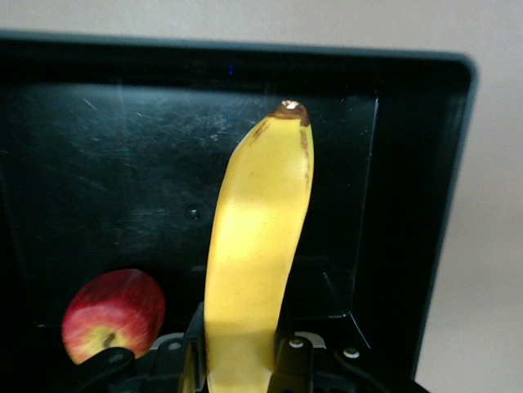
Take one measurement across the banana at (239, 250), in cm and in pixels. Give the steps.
Physical span ≈ 3.2 cm
Edges: (210, 244), (292, 261)
Span in the image = √((292 − 210)² + (261 − 244)²) = 84 px
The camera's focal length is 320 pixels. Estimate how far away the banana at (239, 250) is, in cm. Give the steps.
Depth = focal length × physical span / span in the image = 320 × 3.2 / 84 = 12.2 cm
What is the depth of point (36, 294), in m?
0.28
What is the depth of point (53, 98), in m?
0.24
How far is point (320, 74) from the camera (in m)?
0.23
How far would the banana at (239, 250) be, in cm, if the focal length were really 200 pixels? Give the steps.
Depth = focal length × physical span / span in the image = 200 × 3.2 / 84 = 7.6 cm
